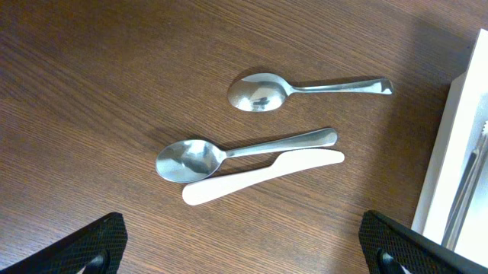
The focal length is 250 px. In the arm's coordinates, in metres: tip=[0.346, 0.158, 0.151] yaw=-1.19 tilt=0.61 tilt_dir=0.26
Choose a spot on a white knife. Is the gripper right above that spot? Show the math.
White knife: pixel (207, 189)
Going straight down, the gripper lands at: (231, 194)
Gap right in the picture ≈ -0.024 m
Gap up in the picture ≈ 0.004 m
Picture right, in the arm's axes = (cos(yaw), sin(yaw)) = (cos(-1.19), sin(-1.19)) = (0.372, -0.928)
Picture up, in the arm's axes = (-sin(yaw), cos(yaw)) = (0.928, 0.372)
Move = gap right × picture right + gap up × picture up = -0.024 × (0.372, -0.928) + 0.004 × (0.928, 0.372) = (-0.005, 0.024) m
New position = tip + move = (0.346, 0.158) + (-0.005, 0.024) = (0.341, 0.182) m
Length of the move = √((-0.005)² + 0.024²) = 0.025 m
Lined up (within 0.02 m)? 0.025 ≥ 0.02, so no
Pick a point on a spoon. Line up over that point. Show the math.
Spoon: pixel (258, 94)
Going straight down, the gripper lands at: (231, 194)
Gap right in the picture ≈ 0.027 m
Gap up in the picture ≈ 0.105 m
Picture right, in the arm's axes = (cos(yaw), sin(yaw)) = (cos(-1.19), sin(-1.19)) = (0.372, -0.928)
Picture up, in the arm's axes = (-sin(yaw), cos(yaw)) = (0.928, 0.372)
Move = gap right × picture right + gap up × picture up = 0.027 × (0.372, -0.928) + 0.105 × (0.928, 0.372) = (0.107, 0.014) m
New position = tip + move = (0.346, 0.158) + (0.107, 0.014) = (0.453, 0.172) m
Length of the move = √(0.107² + 0.014²) = 0.108 m
Already lined up (within 0.02 m)? 0.108 ≥ 0.02, so no
